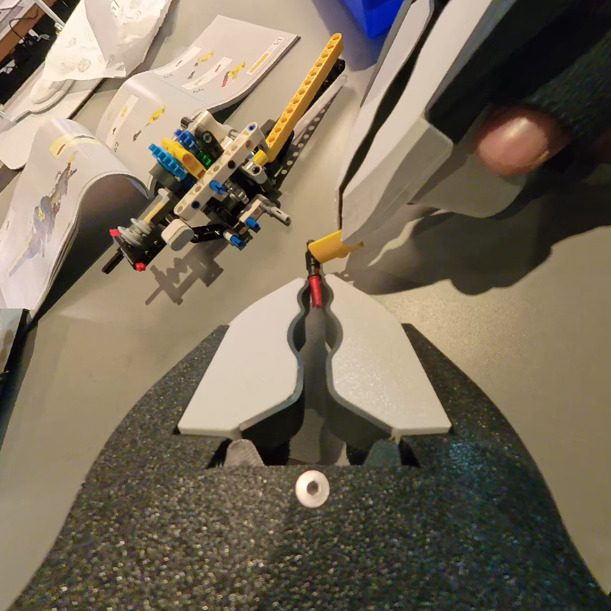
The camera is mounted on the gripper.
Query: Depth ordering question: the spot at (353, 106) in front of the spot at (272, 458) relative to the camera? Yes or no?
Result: No
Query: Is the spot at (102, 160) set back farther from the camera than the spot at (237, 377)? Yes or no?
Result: Yes
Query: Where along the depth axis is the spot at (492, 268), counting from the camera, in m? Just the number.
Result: 0.133
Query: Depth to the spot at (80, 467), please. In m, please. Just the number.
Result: 0.181
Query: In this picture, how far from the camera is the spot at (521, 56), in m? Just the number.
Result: 0.068
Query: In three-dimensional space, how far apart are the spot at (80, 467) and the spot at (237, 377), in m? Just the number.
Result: 0.179
